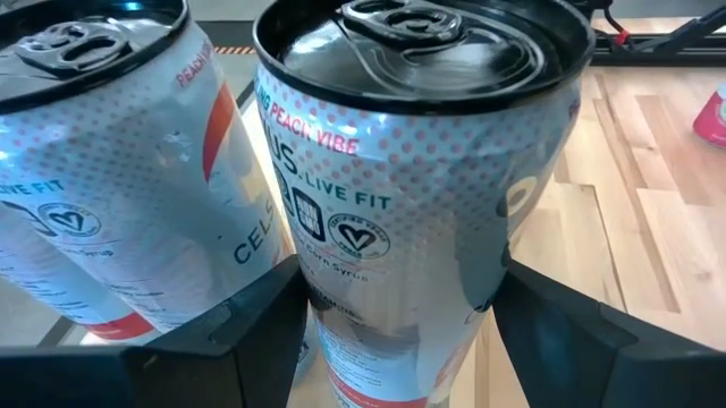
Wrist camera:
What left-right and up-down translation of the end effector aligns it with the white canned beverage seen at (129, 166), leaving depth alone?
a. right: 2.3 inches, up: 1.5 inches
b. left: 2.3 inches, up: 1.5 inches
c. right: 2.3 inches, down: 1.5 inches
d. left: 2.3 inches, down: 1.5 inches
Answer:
b
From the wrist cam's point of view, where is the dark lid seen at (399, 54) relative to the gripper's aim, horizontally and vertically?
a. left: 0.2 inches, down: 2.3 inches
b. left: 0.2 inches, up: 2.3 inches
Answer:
b
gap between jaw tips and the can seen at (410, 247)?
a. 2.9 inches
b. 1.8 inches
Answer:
b
